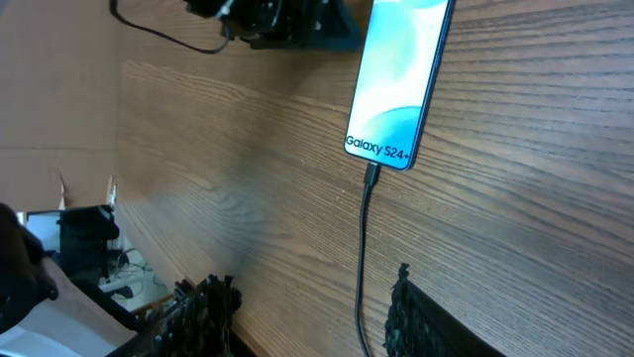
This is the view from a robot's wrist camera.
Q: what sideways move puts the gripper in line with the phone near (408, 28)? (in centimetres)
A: It's 7.9 centimeters right.
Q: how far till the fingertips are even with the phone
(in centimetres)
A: Around 23.1 centimeters to go.
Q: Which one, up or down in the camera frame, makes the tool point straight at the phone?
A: Up, in the camera frame.
